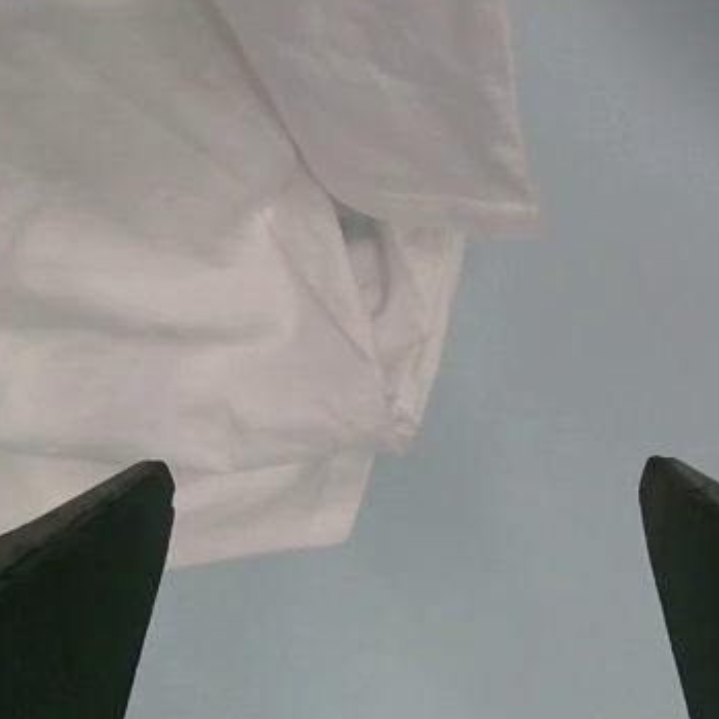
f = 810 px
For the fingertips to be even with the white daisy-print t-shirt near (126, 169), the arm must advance 14.1 centimeters.
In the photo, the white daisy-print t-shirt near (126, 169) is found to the left of the gripper.
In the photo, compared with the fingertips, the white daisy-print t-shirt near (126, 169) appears higher.
